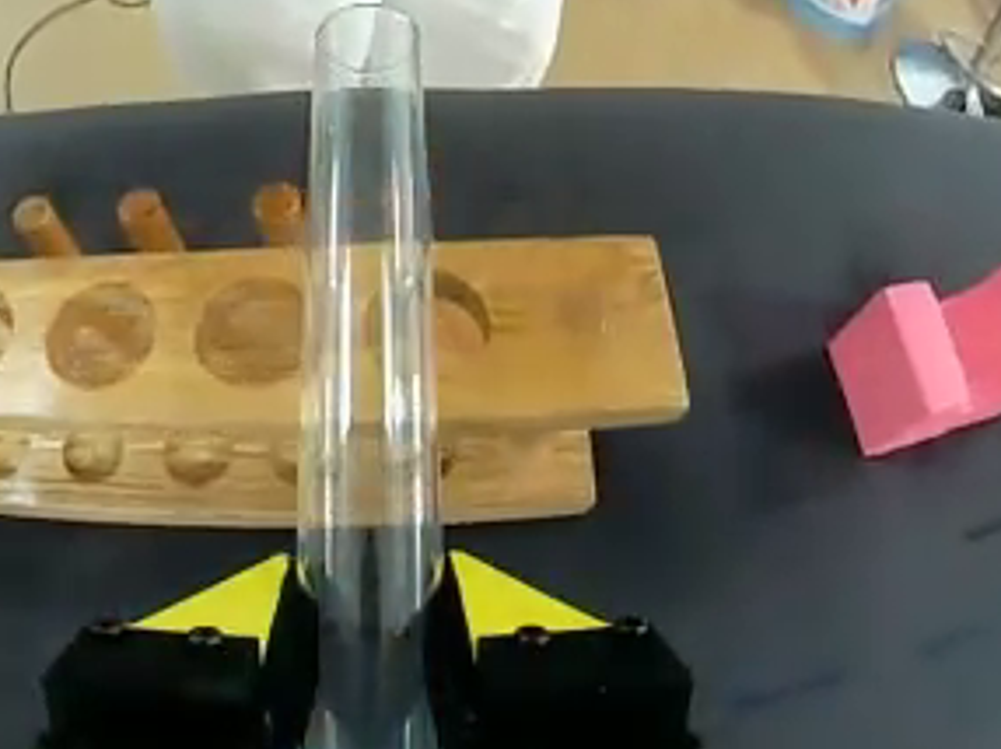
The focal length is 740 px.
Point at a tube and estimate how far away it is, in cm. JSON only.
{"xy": [372, 544], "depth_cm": 9.6}
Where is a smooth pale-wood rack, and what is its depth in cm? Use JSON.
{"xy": [68, 386], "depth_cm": 12.2}
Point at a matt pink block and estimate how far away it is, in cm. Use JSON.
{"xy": [932, 369], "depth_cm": 16.8}
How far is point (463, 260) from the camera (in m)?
0.131
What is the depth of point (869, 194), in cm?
24.5
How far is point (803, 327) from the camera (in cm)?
21.8
